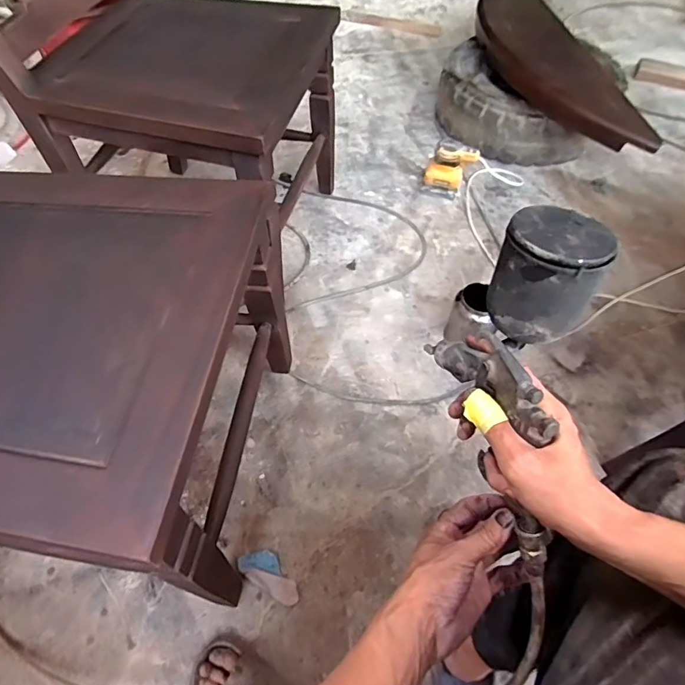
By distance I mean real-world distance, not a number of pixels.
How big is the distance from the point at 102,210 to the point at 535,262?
1.729 feet

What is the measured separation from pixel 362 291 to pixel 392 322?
11.3 cm

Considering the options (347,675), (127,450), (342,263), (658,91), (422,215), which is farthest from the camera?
(658,91)

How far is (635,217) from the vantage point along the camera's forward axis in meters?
1.303

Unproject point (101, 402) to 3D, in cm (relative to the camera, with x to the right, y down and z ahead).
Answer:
(-23.1, 5.7, 44.0)

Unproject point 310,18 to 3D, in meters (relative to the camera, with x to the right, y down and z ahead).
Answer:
(-0.065, -0.653, 0.924)

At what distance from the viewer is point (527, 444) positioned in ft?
1.178

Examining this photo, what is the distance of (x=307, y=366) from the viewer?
100.4 centimetres

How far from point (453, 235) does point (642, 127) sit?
0.535 m

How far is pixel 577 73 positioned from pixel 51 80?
1344 millimetres

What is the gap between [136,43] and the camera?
2.876 ft

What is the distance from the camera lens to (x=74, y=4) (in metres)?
0.820

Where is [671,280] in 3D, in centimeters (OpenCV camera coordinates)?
(79.6, -15.1, 116.6)

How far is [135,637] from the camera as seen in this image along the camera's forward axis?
73.6 centimetres

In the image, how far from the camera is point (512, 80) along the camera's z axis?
55.82 inches

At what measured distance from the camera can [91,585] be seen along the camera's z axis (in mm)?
758

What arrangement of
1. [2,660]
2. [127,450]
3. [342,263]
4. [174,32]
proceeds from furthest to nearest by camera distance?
1. [342,263]
2. [174,32]
3. [2,660]
4. [127,450]

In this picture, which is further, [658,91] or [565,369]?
[658,91]

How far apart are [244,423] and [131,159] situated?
1.067 metres

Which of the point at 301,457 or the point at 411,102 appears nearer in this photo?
the point at 301,457

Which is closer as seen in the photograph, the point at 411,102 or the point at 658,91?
the point at 411,102

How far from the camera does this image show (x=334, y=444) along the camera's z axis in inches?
35.95

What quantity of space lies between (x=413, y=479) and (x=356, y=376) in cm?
23.9
